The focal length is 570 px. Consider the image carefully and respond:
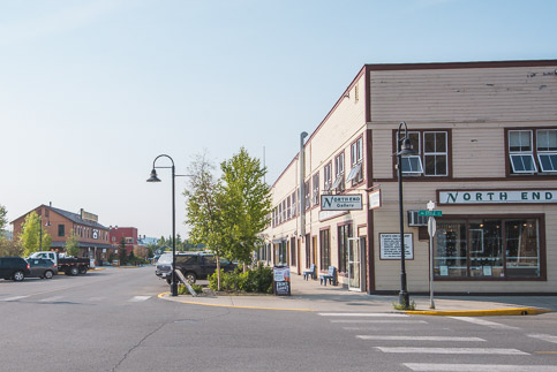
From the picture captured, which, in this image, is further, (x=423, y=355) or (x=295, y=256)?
(x=295, y=256)

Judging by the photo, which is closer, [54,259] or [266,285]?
[266,285]

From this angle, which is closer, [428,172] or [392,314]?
[392,314]

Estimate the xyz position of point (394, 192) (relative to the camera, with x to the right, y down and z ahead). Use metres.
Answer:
(4.49, 0.29, 22.40)

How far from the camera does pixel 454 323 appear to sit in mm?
14767

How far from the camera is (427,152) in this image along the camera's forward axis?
75.3ft

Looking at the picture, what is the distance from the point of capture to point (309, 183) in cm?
3686

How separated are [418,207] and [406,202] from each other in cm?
51

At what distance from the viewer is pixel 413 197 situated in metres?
22.6

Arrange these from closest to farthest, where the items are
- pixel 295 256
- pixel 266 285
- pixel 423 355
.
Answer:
pixel 423 355 → pixel 266 285 → pixel 295 256

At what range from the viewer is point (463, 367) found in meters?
8.76

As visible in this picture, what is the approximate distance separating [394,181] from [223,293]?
8.26m

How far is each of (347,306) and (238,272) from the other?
24.5 feet

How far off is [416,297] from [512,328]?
7.23m

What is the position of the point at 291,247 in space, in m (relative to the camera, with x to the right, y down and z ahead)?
(1.01, 5.03, 46.50)

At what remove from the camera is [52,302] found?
64.9 feet

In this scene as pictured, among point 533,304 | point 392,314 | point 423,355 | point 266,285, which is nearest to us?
point 423,355

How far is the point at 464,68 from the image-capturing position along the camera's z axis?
23.3 metres

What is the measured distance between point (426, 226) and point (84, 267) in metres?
38.0

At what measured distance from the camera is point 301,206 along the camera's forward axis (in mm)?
36210

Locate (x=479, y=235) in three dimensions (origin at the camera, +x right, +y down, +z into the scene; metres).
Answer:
(7.79, 1.96, 22.68)

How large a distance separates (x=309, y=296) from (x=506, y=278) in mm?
7605

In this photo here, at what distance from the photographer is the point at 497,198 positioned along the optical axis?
74.0ft
